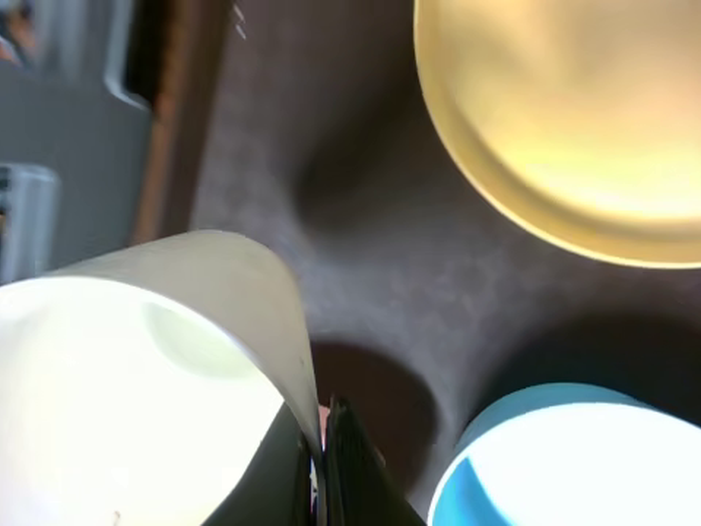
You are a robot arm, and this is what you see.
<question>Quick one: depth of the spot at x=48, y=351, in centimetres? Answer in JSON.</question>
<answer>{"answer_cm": 10.9}</answer>
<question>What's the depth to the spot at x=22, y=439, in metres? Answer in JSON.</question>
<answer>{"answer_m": 0.103}</answer>
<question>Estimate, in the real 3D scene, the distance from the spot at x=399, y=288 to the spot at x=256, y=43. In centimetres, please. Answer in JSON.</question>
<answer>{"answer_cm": 13.1}</answer>
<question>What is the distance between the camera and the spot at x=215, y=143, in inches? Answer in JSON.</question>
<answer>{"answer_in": 8.9}</answer>
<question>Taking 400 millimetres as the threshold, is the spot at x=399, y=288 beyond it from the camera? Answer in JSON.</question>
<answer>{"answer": false}</answer>
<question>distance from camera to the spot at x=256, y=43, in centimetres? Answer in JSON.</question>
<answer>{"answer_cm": 21.5}</answer>
